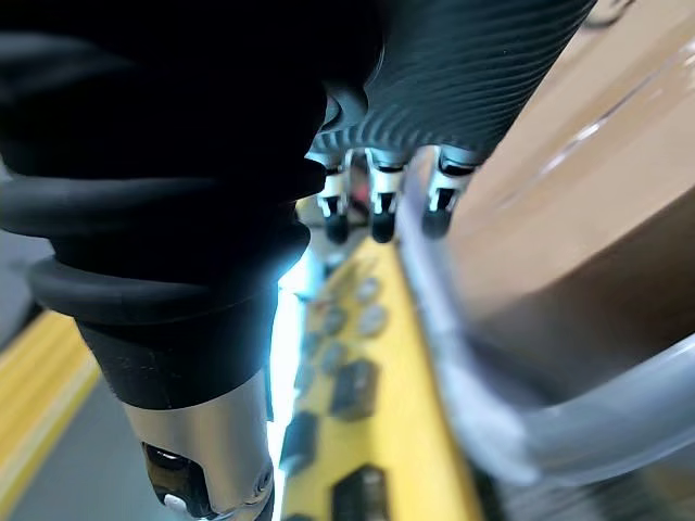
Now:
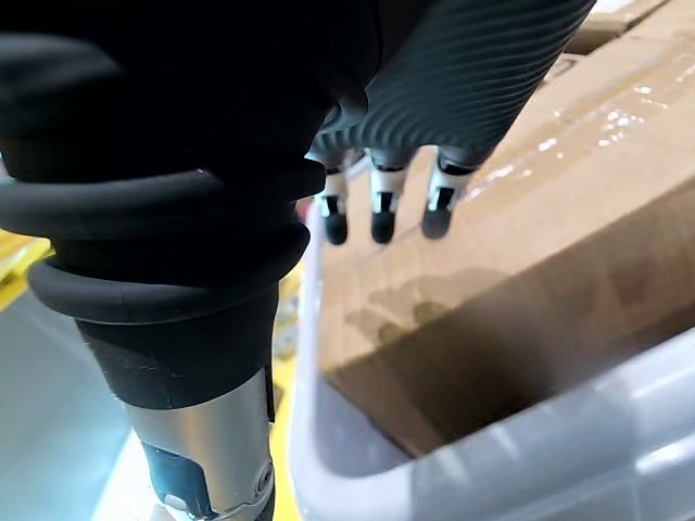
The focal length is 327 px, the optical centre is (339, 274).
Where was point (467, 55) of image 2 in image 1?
on the gripper
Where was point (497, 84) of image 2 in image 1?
on the gripper
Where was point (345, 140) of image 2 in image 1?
on the gripper
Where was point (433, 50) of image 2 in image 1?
on the gripper
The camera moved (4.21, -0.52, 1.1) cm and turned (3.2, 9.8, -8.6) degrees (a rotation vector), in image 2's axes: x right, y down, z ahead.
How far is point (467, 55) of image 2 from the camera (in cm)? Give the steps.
Same point in image 1: it moves with the camera, so can't triangulate
Depth: about 6.4 cm
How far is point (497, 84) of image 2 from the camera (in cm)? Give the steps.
Same point in image 1: it moves with the camera, so can't triangulate
Depth: about 7.1 cm
